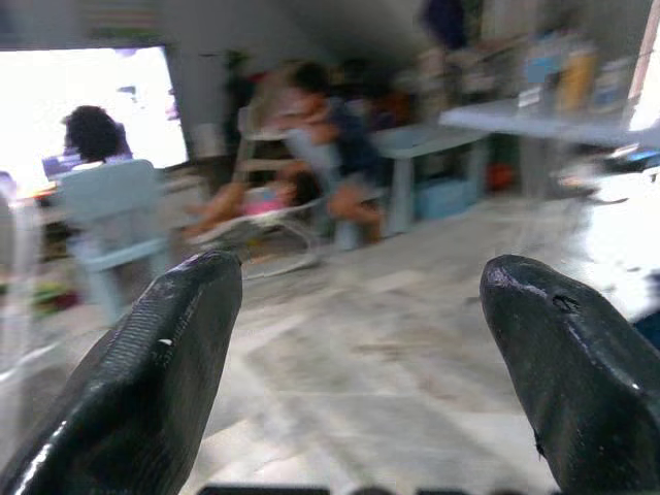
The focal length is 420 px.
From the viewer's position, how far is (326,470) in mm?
992

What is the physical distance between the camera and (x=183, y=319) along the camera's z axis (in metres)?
0.065

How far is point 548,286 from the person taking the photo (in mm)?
74

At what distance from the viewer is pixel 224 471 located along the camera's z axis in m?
1.006

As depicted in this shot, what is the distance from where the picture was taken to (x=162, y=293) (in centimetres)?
7.7

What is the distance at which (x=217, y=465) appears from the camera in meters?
1.019

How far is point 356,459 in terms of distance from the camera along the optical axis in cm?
100.9

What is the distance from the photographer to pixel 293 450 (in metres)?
1.042

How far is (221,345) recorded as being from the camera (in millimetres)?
87

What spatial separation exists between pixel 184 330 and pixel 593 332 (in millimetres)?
63

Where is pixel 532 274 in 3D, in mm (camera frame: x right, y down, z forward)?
(38, 5, 80)

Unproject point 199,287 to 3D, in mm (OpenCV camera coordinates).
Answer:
(-24, 7, 74)

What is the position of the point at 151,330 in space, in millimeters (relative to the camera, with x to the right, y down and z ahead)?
(-28, 13, 64)

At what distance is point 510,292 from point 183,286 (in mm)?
62

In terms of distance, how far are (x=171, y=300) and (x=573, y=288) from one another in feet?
0.226

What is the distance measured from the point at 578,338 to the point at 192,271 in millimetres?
67
